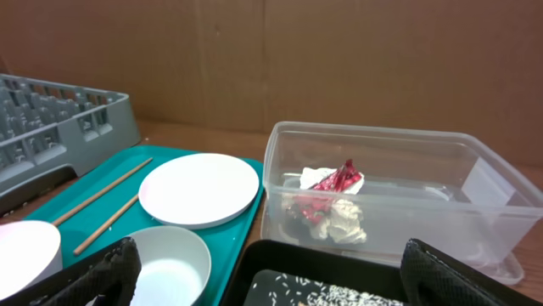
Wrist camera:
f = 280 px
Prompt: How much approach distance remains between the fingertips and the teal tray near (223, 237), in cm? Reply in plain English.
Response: 21.5 centimetres or so.

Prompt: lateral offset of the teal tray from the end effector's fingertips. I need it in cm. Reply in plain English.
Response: Maybe 6.2 centimetres to the left.

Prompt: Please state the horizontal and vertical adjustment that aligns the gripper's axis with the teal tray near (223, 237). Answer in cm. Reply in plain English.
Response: It's 6.2 centimetres to the left and 18.6 centimetres down.

